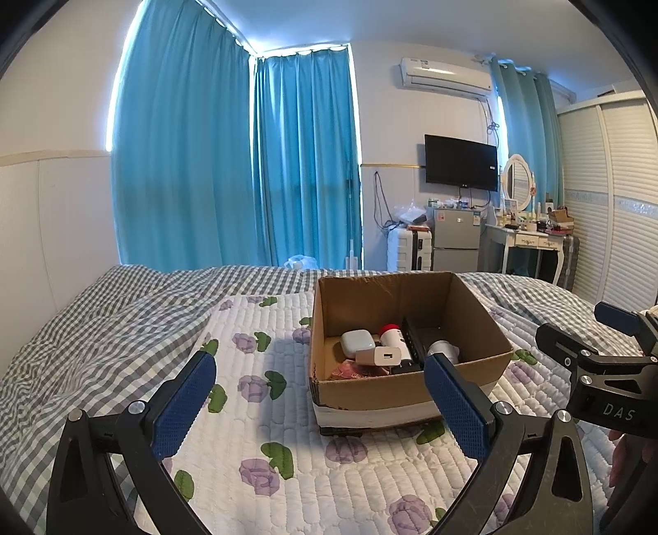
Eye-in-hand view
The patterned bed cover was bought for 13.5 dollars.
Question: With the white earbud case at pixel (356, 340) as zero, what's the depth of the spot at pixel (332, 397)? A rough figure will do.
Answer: -6 inches

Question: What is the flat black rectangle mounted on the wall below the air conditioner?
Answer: It is a flat-screen television.

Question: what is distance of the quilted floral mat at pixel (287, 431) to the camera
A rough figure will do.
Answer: 10 inches

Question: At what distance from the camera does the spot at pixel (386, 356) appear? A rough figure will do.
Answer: 12 inches

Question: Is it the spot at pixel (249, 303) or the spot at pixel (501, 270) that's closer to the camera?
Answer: the spot at pixel (249, 303)

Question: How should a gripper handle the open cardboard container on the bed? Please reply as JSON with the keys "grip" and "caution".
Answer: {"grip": "Hold it by opposite side walls with gentle, even pressure", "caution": "Keep it level so the loose items inside do not spill, and avoid crushing the sides"}

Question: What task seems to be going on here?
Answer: A pair of grippers seems to be about to pick up or move a cardboard box of small items on a bed.

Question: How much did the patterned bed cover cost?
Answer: The patterned bed cover cost 13.5 dollars.

